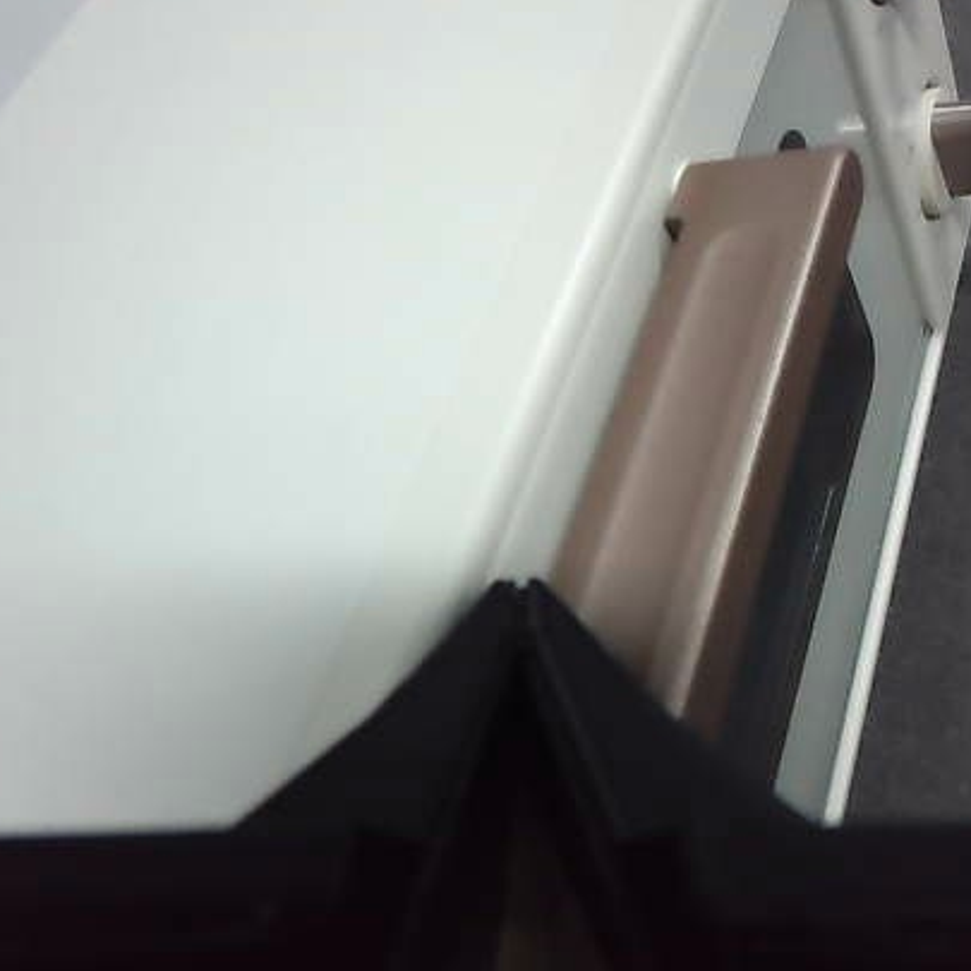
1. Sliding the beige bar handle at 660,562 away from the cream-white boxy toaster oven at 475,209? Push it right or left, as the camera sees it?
right
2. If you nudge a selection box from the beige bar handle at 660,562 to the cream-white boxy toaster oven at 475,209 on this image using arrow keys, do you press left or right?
left
